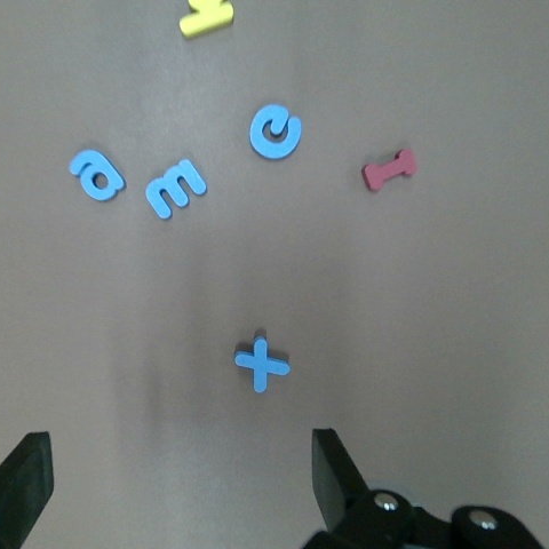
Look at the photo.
If a horizontal line swept up the image from its bottom edge, which would it touch first, the dark red letter or the cross?
=> the cross
If you tore the picture into two strips with a vertical tear separating the cross from the dark red letter, which strip would the dark red letter be on, the right or left strip?
=> right
If this photo were mirrored by mistake, on which side of the dark red letter would the cross appear, right or left?
=> right
